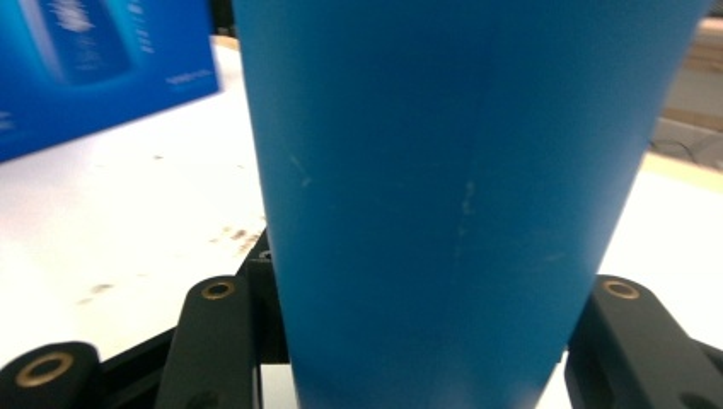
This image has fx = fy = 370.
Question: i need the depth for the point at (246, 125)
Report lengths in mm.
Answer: 370 millimeters

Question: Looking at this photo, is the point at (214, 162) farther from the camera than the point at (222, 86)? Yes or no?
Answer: no

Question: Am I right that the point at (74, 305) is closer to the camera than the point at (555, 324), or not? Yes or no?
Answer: no

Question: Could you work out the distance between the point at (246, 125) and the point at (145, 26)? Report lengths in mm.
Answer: 126 millimeters

